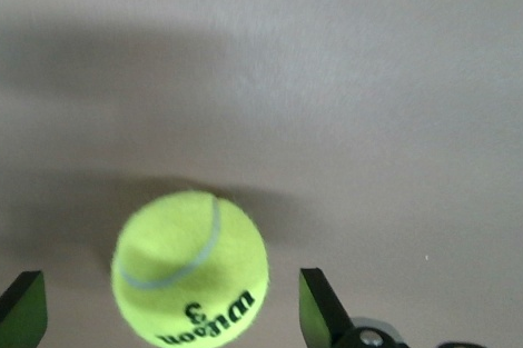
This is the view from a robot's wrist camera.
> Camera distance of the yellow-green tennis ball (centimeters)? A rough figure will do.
17 cm
